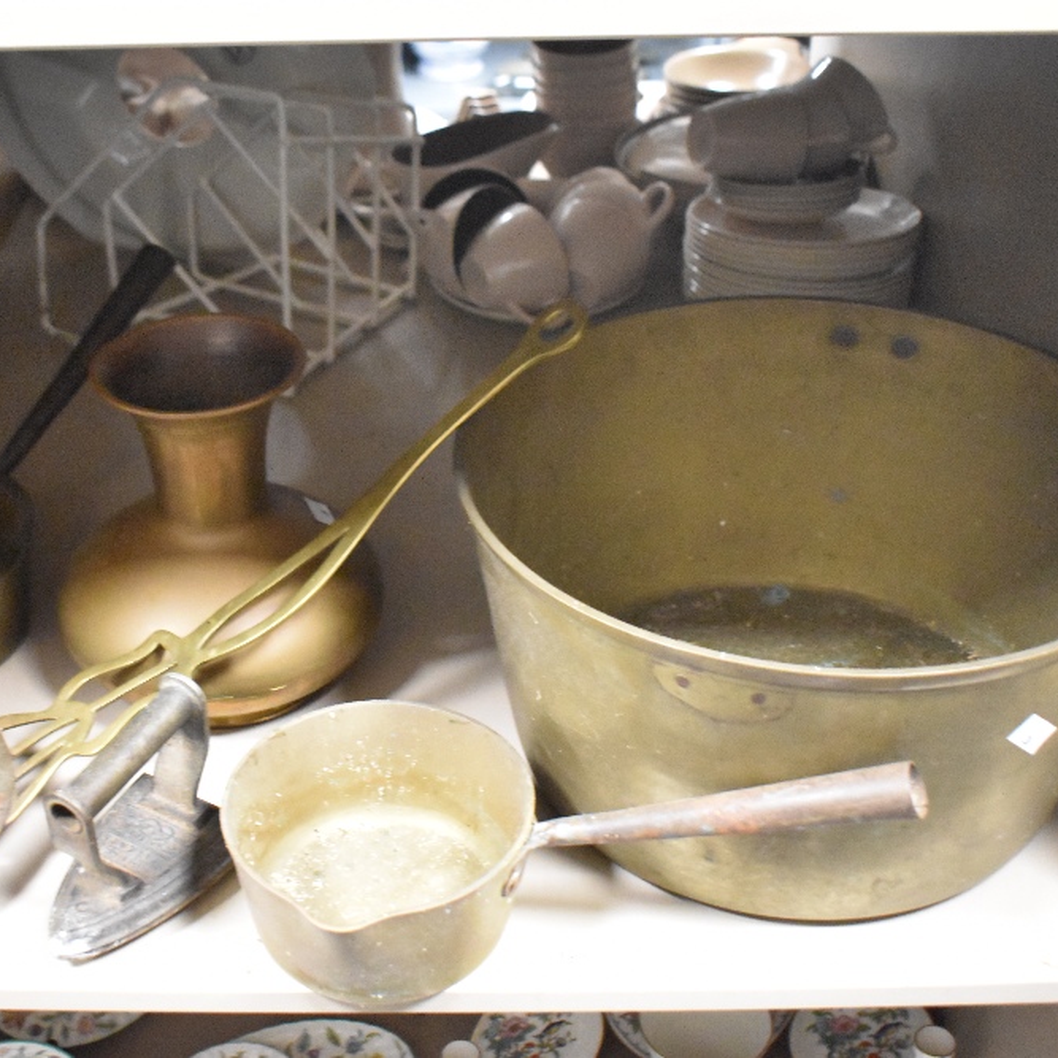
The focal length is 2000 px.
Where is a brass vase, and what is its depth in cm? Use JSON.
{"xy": [213, 517], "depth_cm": 96.2}
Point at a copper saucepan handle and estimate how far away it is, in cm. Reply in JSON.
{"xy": [747, 809], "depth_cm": 78.0}
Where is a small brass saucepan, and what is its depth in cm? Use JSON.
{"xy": [449, 839], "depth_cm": 90.3}
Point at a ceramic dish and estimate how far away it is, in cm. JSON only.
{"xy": [103, 122], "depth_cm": 132.3}
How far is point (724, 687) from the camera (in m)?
0.767
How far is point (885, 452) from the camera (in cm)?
105.7
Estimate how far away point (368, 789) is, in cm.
91.3
